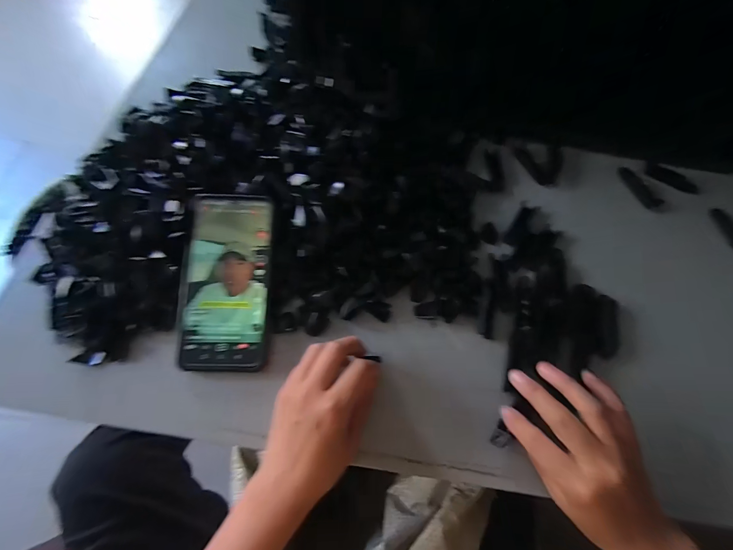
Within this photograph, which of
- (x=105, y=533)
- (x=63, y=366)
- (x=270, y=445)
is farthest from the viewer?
(x=105, y=533)

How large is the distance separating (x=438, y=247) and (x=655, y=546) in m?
0.276

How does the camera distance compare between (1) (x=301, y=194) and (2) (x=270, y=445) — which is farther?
(1) (x=301, y=194)

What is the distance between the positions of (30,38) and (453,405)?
259.6 cm

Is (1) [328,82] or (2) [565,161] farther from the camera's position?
(2) [565,161]

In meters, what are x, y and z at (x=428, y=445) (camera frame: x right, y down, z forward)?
(0.056, 0.155, 0.297)

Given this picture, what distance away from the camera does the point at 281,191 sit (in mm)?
336

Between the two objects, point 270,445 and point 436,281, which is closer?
point 270,445

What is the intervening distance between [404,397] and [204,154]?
32.1cm

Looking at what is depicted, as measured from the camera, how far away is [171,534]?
0.398 metres

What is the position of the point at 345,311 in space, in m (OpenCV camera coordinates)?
(-0.020, 0.035, 0.318)

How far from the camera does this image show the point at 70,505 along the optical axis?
14.13 inches

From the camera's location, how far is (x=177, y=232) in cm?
31.2

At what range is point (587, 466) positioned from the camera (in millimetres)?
234

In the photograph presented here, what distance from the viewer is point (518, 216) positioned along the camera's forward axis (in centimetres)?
38.7

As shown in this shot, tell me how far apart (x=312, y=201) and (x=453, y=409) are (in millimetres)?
244

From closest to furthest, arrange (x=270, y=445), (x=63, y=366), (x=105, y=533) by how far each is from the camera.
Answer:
(x=270, y=445)
(x=63, y=366)
(x=105, y=533)

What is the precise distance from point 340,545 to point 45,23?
2.692 metres

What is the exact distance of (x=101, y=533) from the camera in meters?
0.364

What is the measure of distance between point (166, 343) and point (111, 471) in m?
0.224

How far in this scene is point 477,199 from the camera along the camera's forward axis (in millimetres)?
390

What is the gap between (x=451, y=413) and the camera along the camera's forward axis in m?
0.309

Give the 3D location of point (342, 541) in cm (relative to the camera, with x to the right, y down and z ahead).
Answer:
(-4.4, 48.1, 59.0)
